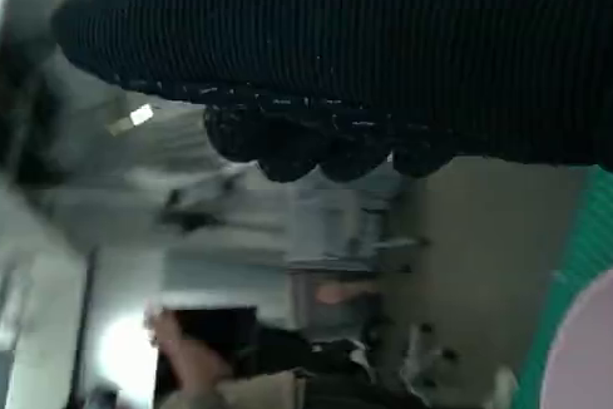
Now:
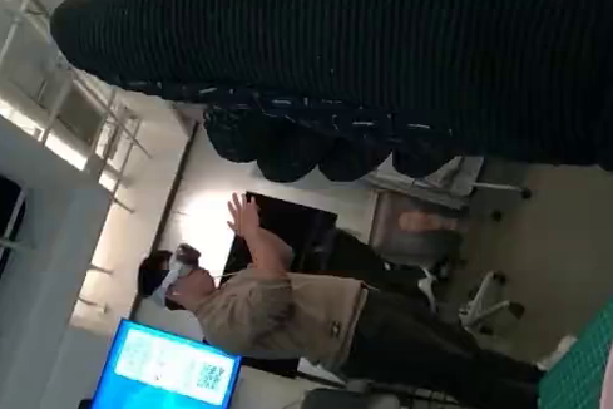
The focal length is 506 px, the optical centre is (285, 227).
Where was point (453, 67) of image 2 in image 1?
on the gripper
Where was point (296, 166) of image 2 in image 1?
on the gripper
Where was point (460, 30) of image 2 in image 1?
on the gripper
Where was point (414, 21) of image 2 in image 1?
on the gripper
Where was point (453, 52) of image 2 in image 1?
on the gripper
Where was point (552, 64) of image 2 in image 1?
on the gripper
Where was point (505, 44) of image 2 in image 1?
on the gripper
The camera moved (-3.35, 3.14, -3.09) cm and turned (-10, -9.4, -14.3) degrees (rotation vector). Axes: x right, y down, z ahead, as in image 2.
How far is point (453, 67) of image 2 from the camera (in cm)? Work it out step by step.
Same point in image 1: it moves with the camera, so can't triangulate
Depth: about 8.5 cm
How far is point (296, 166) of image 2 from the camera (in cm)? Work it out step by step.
Same point in image 1: it moves with the camera, so can't triangulate
Depth: about 14.8 cm
